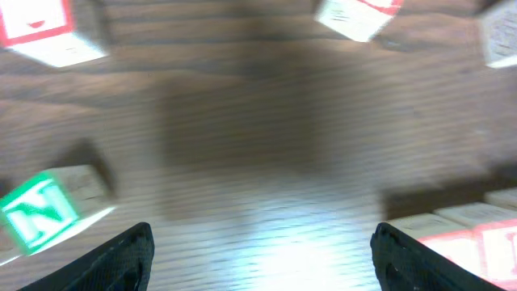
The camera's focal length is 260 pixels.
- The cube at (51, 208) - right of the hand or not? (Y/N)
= N.
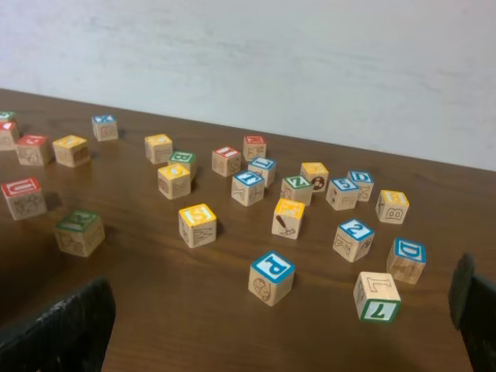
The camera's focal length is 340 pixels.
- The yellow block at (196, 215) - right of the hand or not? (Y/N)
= N.
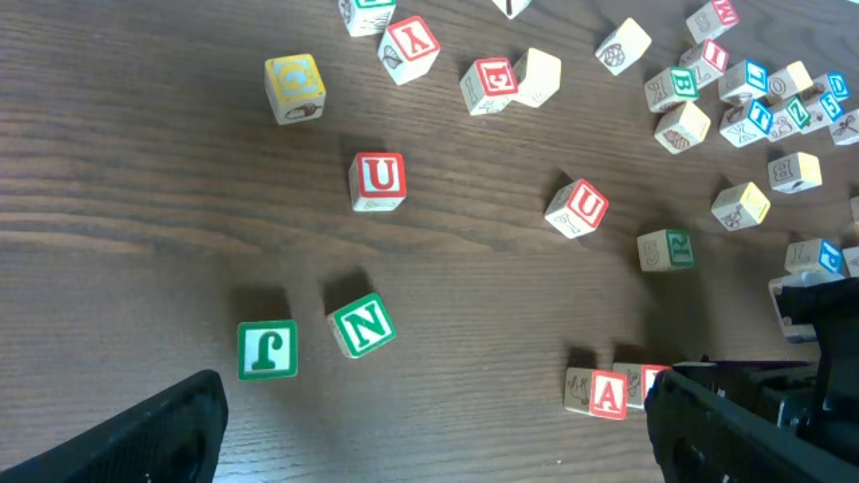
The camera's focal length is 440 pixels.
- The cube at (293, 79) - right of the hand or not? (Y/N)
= N.
